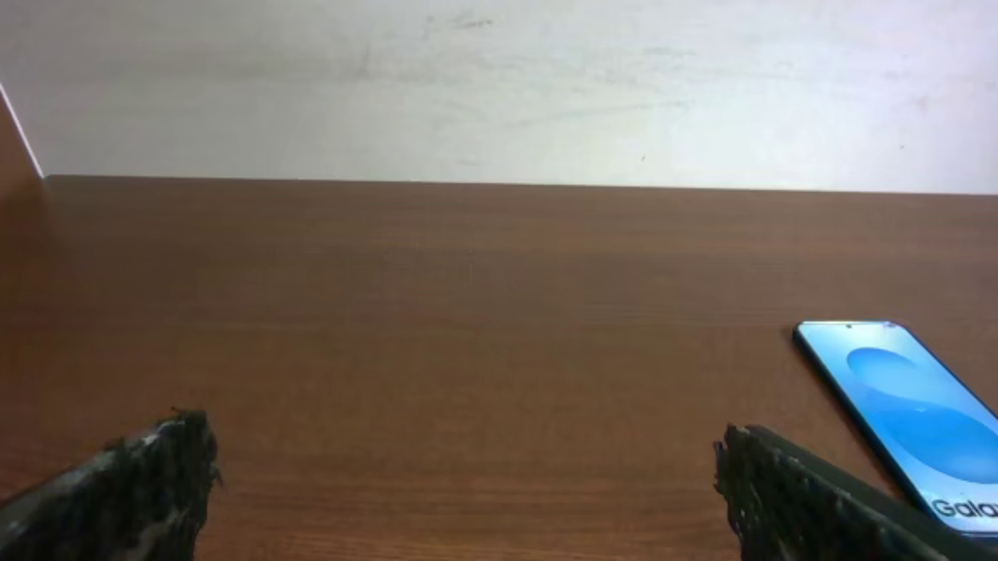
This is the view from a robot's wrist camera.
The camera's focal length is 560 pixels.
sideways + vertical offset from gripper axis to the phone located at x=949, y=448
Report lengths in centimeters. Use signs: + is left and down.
(-25.3, 15.1)
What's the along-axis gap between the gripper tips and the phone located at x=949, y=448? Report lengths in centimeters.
14.8
